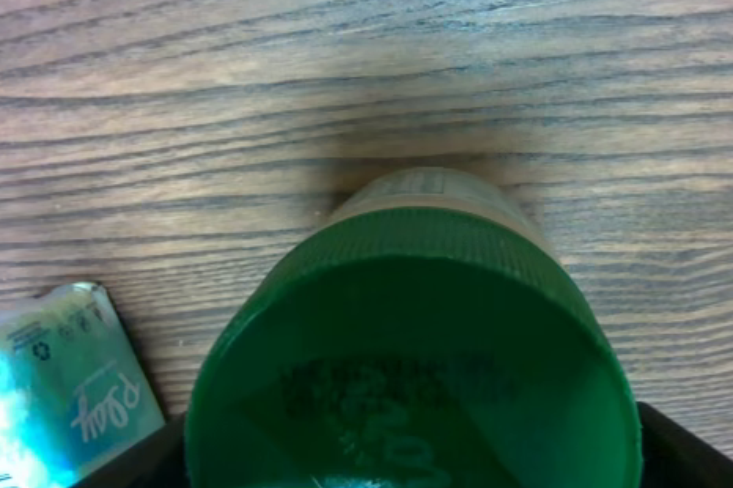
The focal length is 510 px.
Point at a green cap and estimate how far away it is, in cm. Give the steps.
Location: (414, 397)
Edges: (205, 365), (617, 365)
Apparent size = 617 - 205 = 412 px
Physical size ≈ 5.4 cm
Depth = focal length * physical size / apparent size = 510 * 5.4 / 412 = 6.7 cm
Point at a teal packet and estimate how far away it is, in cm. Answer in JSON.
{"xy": [51, 406], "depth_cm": 12.1}
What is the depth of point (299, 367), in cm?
6.6
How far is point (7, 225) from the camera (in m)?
0.151
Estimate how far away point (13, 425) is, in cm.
11.4
